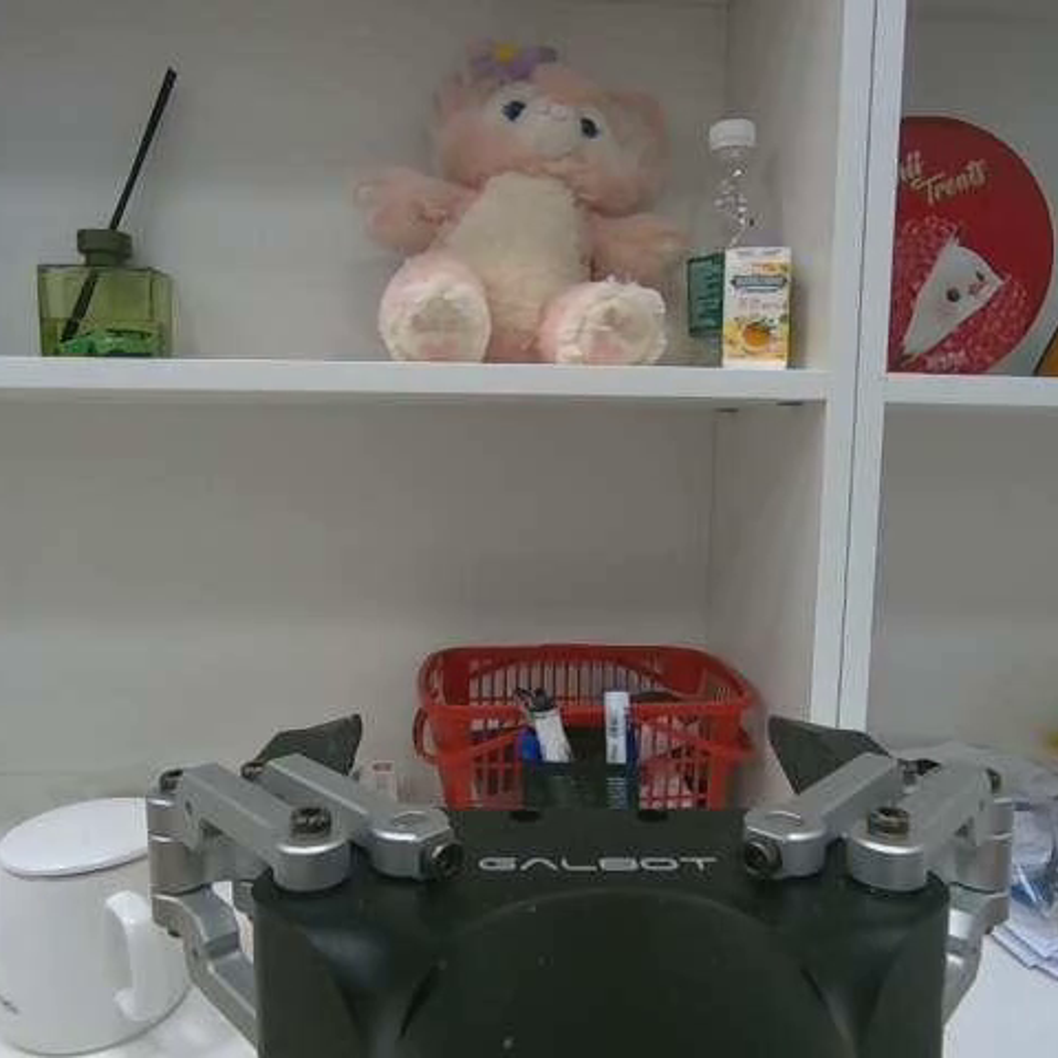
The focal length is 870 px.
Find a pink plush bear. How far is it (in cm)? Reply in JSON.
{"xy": [538, 263], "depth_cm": 61.2}
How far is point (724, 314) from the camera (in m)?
0.558
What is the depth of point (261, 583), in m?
0.754
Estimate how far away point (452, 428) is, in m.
0.751
